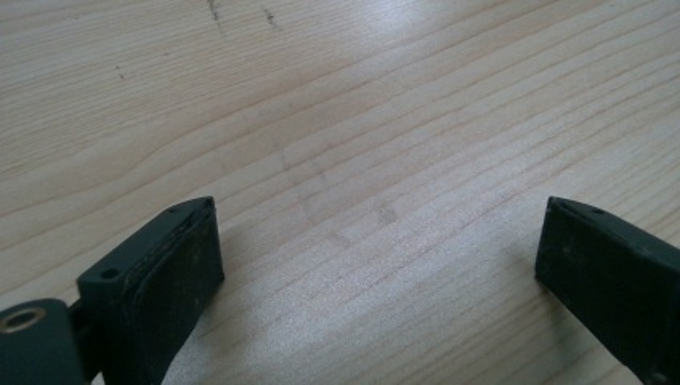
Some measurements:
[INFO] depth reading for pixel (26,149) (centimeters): 11.9
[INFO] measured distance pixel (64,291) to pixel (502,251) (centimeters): 12.5
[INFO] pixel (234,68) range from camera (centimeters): 13.5
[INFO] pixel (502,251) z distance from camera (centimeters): 10.0
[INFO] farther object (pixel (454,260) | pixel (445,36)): pixel (445,36)
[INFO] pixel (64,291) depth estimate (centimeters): 9.8
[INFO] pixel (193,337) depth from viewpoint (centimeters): 9.2
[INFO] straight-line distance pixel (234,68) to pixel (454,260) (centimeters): 10.6
